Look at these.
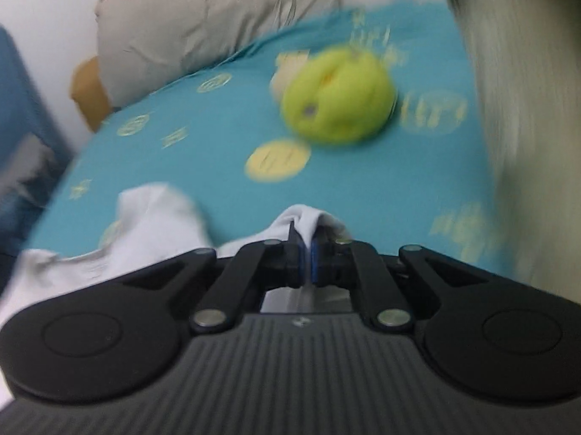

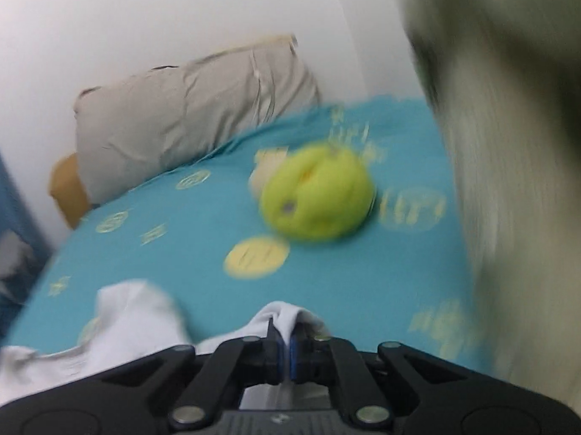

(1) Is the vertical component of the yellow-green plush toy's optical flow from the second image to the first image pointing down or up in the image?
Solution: up
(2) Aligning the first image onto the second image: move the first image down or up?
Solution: down
